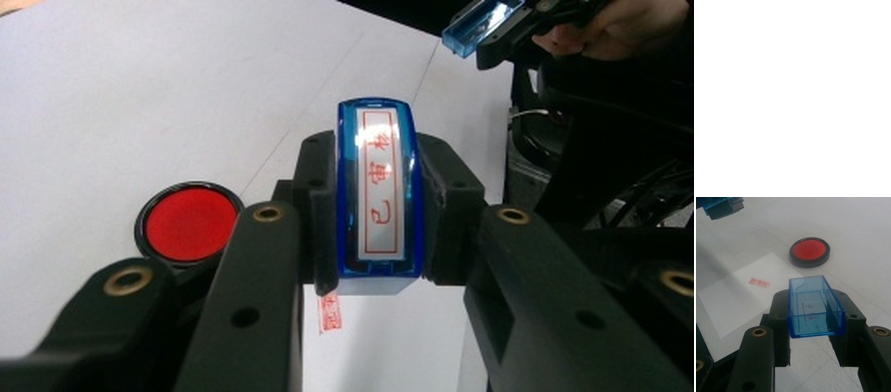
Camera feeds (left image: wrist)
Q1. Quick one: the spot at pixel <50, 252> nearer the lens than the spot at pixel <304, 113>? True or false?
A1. True

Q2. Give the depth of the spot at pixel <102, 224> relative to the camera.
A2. Roughly 9.0 inches

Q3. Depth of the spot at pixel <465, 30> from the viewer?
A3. Roughly 9.1 inches

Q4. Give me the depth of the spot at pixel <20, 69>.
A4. Roughly 11.7 inches

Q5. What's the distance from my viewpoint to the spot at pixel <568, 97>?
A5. Roughly 12.2 inches

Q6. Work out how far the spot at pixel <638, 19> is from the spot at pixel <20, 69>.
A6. Roughly 19.0 inches

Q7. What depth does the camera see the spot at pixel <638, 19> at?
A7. Roughly 9.7 inches

